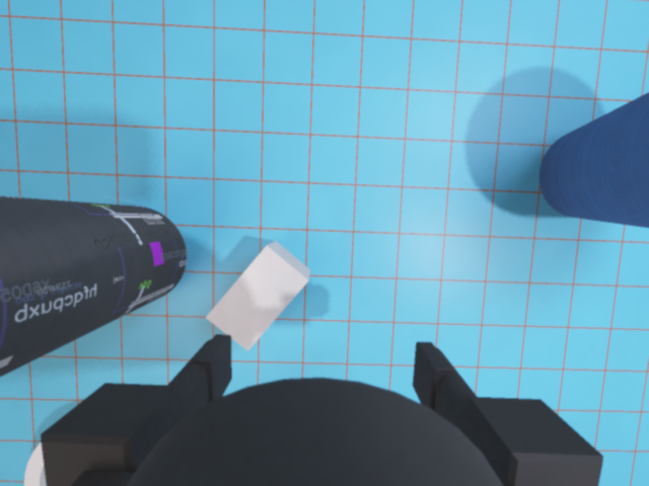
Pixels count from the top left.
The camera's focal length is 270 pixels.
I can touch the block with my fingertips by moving 4 centimetres to the left, 1 centimetre up and 4 centimetres forward.
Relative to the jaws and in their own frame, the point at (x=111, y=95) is 14 centimetres to the left, 14 centimetres up and 8 centimetres forward.
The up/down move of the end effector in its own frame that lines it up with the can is 4 centimetres up.
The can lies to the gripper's left.
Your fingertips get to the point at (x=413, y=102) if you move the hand 6 centimetres to the right, 14 centimetres up and 9 centimetres forward.
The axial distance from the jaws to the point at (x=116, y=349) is 7 centimetres.
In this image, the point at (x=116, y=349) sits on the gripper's left.
